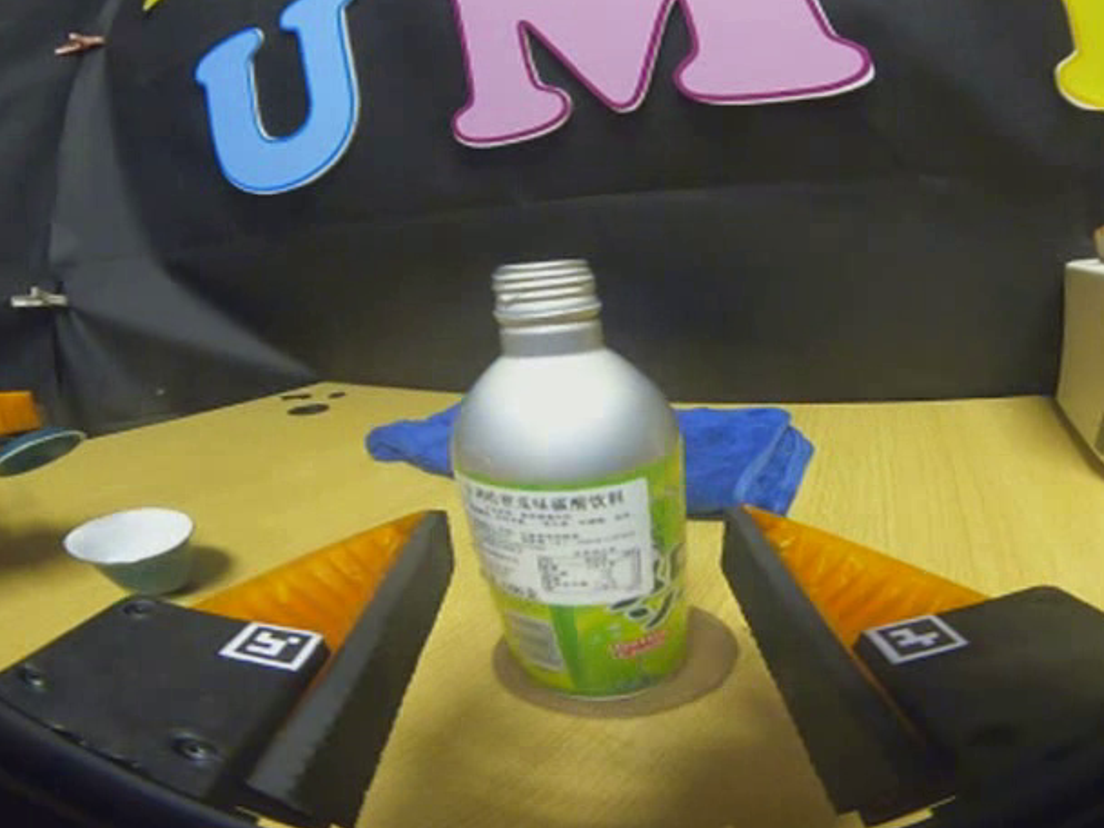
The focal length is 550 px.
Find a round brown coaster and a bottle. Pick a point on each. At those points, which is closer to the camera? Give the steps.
Round brown coaster: at (692, 670), depth: about 18.6 cm
Bottle: at (569, 496), depth: about 14.4 cm
Compare the depths: 14.4 < 18.6
Closer to the camera: bottle
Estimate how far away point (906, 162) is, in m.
0.37
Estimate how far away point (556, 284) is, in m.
0.16
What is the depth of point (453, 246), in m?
0.54
